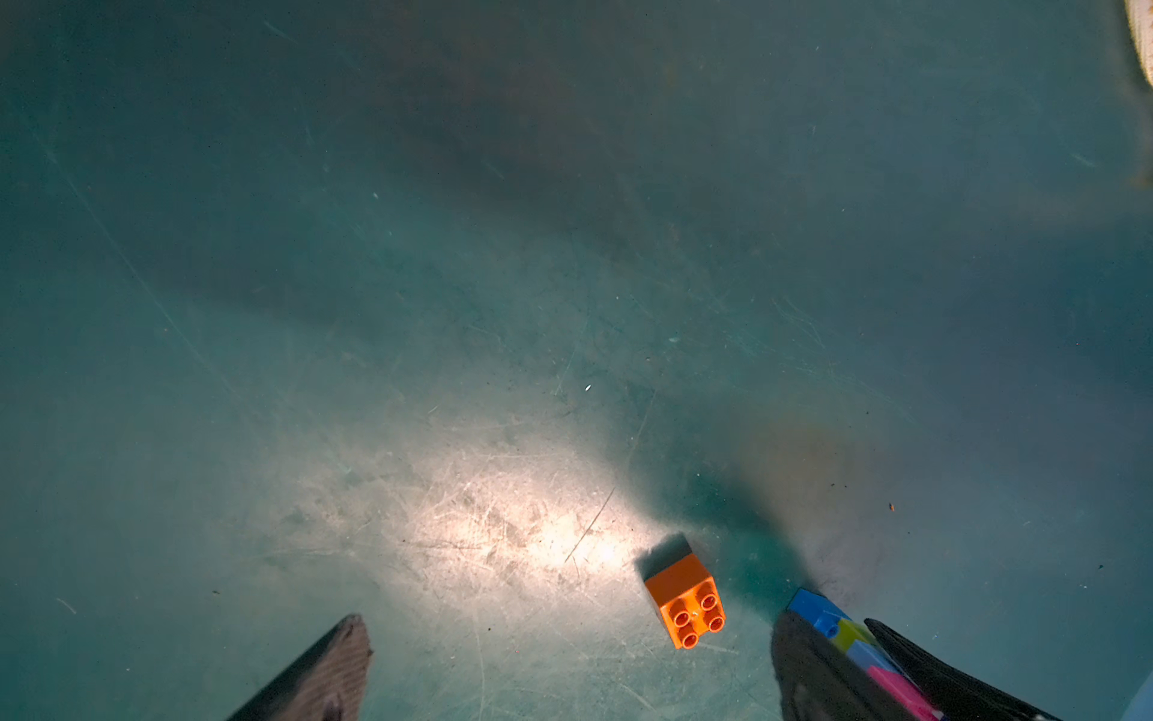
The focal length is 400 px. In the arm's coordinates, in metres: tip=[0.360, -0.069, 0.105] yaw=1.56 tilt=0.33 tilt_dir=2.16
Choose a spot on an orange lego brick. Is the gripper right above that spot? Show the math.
Orange lego brick: pixel (682, 589)
Spot straight below the gripper: (514, 441)
Error right in the image ≈ 0.081 m
Error up in the image ≈ -0.080 m
Image right, in the arm's axes = (cos(yaw), sin(yaw)) = (cos(1.56), sin(1.56)) = (0.011, 1.000)
Image up, in the arm's axes = (-sin(yaw), cos(yaw)) = (-1.000, 0.011)
Move = error right × image right + error up × image up = 0.081 × (0.011, 1.000) + (-0.080) × (-1.000, 0.011) = (0.081, 0.080) m
Goal = tip + move = (0.360, -0.069) + (0.081, 0.080) = (0.441, 0.011) m
Distance to move = √(0.081² + 0.080²) = 0.114 m
Lined up (within 0.02 m)? 0.114 ≥ 0.02, so no
